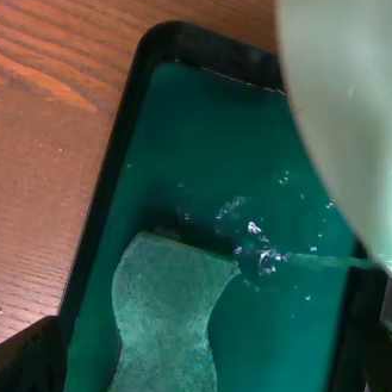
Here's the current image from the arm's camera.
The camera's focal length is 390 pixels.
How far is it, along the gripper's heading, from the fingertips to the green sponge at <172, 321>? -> Roughly 10.6 cm.
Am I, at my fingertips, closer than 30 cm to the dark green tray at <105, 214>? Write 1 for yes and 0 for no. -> 1
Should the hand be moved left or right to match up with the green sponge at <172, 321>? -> Left.
